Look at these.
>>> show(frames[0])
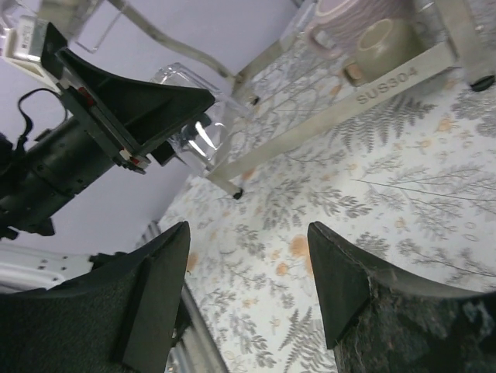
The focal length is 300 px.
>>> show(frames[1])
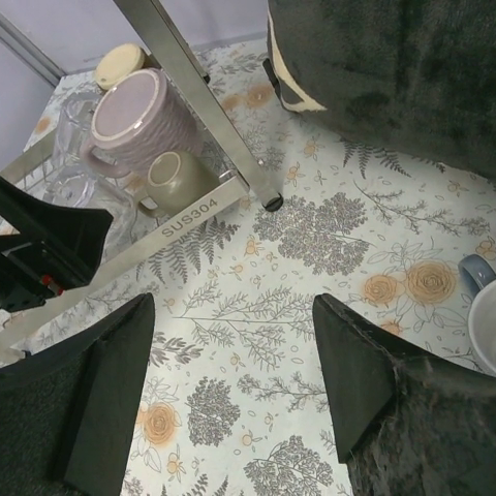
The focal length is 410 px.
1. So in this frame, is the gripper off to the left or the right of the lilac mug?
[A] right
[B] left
A
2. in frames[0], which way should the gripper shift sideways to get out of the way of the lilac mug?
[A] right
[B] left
B
